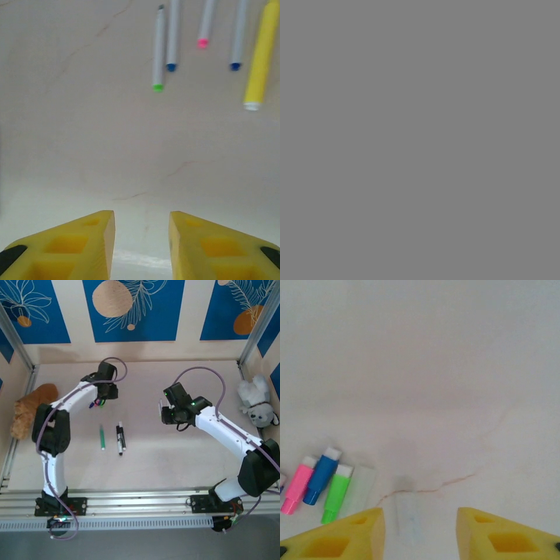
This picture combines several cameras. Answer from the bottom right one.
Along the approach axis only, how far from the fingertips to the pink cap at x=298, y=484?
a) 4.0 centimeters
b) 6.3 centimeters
b) 6.3 centimeters
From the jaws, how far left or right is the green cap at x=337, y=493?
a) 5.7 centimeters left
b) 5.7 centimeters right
a) 5.7 centimeters left
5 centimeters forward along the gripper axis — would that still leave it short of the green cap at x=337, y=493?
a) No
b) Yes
b) Yes
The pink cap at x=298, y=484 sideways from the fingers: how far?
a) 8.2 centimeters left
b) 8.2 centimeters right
a) 8.2 centimeters left
